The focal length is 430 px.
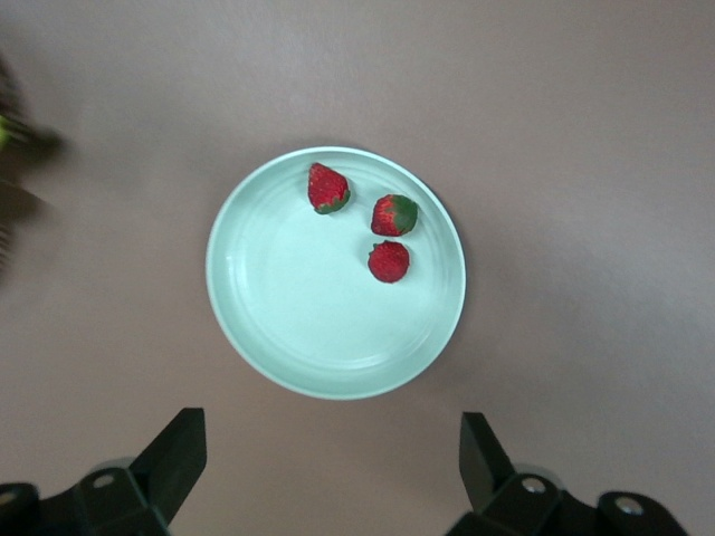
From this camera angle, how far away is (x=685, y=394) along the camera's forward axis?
0.348 meters

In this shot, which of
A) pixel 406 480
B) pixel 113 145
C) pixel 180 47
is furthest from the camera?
pixel 406 480

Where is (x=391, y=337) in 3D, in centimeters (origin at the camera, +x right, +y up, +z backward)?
(2.5, -5.3, -35.4)

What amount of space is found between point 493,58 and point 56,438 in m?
0.526

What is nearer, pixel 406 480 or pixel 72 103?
pixel 72 103

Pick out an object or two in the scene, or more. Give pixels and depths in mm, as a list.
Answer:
- plate (291, 335): 365 mm

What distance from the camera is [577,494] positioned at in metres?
0.383

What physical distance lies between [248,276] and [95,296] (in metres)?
0.150

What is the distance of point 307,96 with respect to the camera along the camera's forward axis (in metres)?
0.320

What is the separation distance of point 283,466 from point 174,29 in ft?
1.249

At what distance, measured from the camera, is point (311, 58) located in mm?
312

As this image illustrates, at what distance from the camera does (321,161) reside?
0.316 meters

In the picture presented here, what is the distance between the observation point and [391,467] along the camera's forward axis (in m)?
0.397

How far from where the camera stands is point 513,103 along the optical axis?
0.306 meters

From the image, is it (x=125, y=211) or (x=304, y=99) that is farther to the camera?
(x=125, y=211)

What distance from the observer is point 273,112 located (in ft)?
1.067

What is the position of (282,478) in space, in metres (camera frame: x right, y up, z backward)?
(-0.076, -0.198, -0.414)

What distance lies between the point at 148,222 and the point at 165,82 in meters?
0.112
